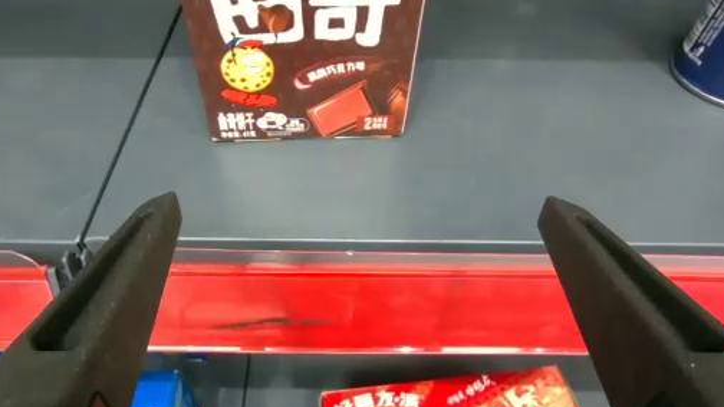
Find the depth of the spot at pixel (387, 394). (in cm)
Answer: 44.0 cm
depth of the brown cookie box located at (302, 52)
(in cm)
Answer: 18.7 cm
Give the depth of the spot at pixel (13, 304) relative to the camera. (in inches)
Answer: 7.0 in
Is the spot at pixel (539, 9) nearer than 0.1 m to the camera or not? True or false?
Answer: false
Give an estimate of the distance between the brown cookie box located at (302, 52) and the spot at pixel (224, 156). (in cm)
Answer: 6.0 cm
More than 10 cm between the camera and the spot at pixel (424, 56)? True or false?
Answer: true
